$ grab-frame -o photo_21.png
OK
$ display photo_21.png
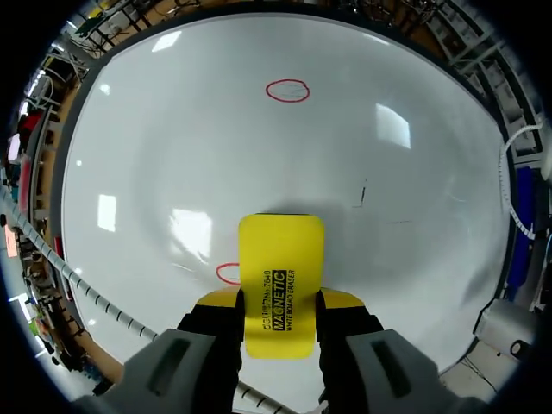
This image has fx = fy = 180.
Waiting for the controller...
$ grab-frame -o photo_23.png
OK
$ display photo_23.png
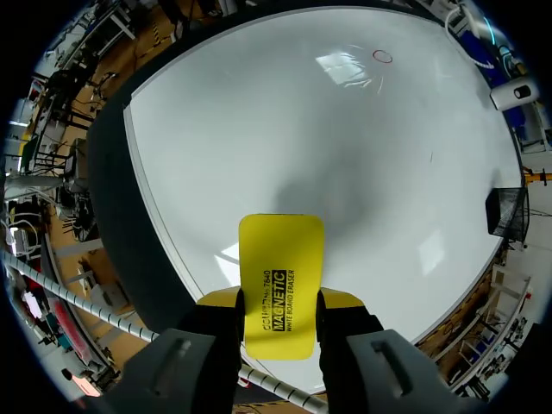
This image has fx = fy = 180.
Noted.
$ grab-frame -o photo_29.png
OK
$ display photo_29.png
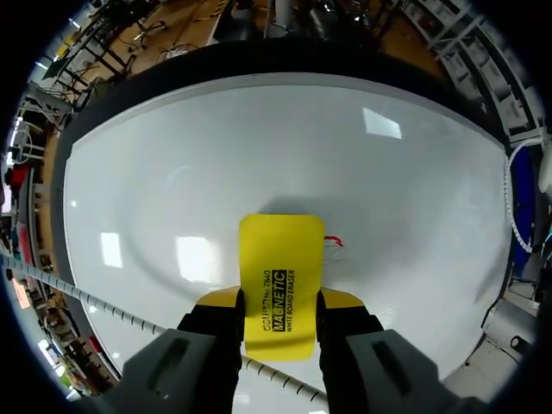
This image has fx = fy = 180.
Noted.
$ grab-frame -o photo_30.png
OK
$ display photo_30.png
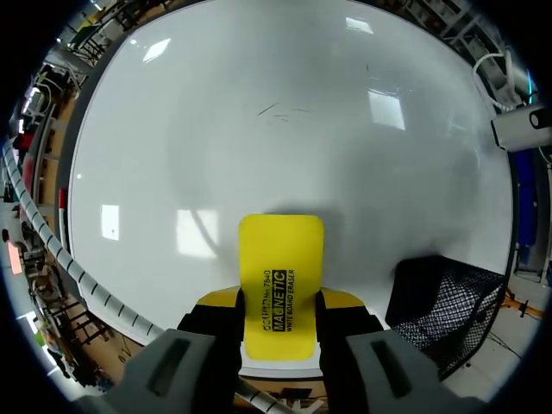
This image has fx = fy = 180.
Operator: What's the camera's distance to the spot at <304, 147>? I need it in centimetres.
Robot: 13.8cm
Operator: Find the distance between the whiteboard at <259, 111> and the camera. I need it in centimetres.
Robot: 13.8cm
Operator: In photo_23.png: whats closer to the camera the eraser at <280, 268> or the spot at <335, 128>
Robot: the eraser at <280, 268>
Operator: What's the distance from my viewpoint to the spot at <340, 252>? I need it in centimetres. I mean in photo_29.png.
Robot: 13.2cm
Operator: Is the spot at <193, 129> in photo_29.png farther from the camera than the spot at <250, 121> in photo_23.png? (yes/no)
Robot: no
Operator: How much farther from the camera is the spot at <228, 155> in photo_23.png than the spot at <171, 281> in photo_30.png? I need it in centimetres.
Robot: 3.4cm
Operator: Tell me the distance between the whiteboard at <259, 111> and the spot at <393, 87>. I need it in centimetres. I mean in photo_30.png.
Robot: 15.3cm
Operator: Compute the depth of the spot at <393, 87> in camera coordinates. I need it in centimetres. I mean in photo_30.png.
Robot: 13.6cm
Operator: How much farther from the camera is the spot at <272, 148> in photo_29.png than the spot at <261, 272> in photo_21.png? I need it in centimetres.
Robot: 3.7cm
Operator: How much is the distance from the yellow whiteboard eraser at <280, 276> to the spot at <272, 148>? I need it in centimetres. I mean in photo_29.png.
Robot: 9.0cm
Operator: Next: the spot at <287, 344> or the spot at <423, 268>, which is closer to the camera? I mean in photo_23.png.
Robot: the spot at <287, 344>
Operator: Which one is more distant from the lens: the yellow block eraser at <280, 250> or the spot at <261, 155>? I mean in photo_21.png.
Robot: the spot at <261, 155>
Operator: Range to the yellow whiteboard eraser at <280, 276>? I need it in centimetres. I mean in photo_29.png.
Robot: 9.4cm
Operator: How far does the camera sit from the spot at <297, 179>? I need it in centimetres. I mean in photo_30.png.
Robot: 13.9cm
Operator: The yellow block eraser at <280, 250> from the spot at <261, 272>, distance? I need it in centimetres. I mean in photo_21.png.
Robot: 1.6cm
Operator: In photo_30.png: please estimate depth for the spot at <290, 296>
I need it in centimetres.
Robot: 9.4cm
